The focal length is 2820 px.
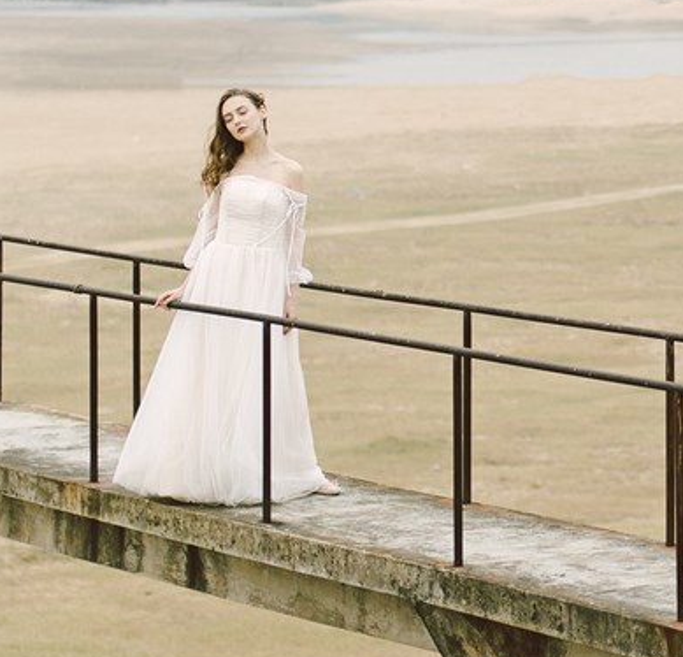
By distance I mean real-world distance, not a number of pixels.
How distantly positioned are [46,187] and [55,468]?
4572 centimetres

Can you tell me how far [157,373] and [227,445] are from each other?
560 mm

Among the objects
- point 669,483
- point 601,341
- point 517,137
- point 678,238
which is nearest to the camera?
point 669,483

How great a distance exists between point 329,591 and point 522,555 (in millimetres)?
996

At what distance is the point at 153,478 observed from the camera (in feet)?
42.0

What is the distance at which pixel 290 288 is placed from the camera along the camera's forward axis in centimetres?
1290

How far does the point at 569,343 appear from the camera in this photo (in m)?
40.3

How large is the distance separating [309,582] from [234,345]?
3.82 ft

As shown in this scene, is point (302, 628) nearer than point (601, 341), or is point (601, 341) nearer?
point (302, 628)

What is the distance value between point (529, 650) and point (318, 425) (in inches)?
931

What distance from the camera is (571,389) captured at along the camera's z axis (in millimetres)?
37638

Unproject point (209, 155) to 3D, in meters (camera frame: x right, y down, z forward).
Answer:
(-0.60, -0.79, 12.91)

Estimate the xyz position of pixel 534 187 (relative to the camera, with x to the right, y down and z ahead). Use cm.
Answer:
(411, -301, 6003)

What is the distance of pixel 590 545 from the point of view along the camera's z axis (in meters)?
11.9

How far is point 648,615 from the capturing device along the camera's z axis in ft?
34.8

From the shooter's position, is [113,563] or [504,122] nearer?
[113,563]

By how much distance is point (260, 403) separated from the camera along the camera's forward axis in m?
12.7

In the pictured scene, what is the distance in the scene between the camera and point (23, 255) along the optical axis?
49.8 meters

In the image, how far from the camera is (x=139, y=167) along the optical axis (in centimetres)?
6257

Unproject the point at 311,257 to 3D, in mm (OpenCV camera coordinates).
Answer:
(-515, -1229, 48832)

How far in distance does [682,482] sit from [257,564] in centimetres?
262

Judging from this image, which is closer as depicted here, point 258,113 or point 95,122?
point 258,113

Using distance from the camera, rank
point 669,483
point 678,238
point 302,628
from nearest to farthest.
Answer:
point 669,483 < point 302,628 < point 678,238
